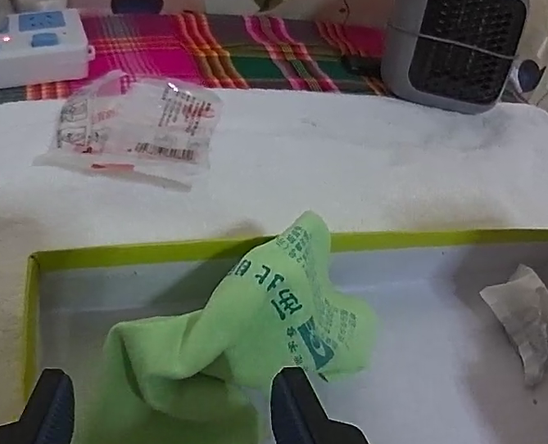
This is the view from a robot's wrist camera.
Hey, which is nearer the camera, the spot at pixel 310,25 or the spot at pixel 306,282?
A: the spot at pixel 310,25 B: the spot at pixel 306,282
B
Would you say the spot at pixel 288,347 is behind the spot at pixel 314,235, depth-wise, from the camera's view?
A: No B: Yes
A
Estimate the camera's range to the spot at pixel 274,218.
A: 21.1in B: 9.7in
B
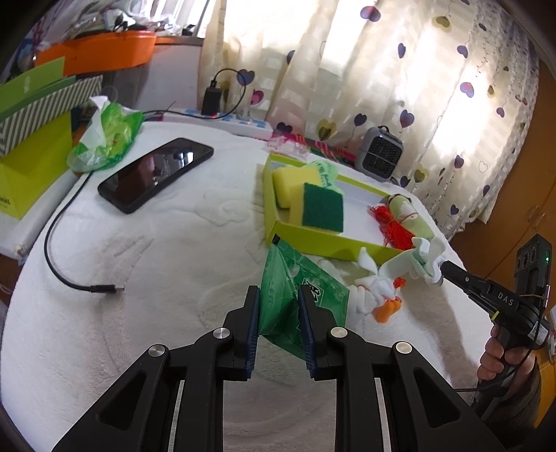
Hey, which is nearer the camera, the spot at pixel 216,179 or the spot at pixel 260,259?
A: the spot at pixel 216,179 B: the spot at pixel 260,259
B
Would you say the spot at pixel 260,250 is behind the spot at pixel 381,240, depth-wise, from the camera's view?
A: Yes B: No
B
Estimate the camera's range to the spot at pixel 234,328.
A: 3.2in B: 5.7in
A
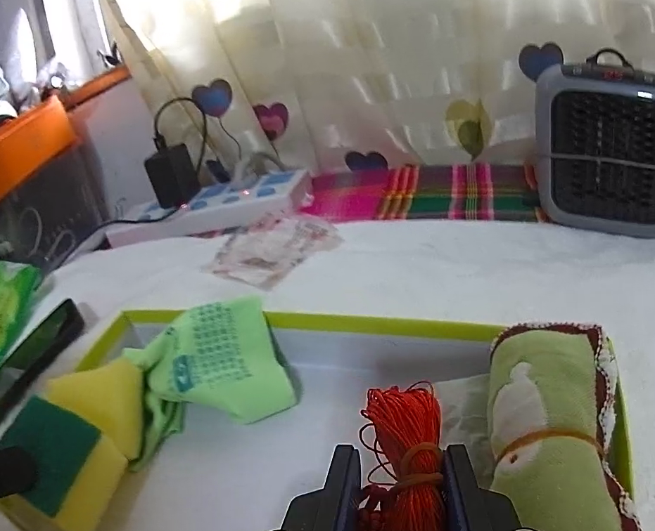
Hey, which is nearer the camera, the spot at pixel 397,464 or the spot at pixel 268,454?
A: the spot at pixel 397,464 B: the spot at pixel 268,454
A
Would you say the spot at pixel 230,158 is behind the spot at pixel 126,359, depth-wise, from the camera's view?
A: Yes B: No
A
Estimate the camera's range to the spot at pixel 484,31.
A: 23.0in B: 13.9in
B
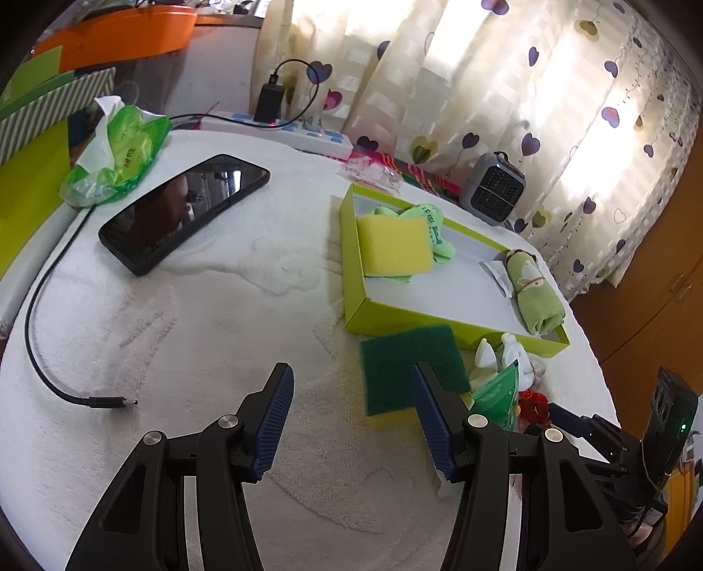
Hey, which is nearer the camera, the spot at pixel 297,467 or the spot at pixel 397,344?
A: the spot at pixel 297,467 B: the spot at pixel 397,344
A
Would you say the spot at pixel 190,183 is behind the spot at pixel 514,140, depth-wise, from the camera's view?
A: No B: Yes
A
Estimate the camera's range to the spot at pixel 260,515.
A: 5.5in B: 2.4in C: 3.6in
C
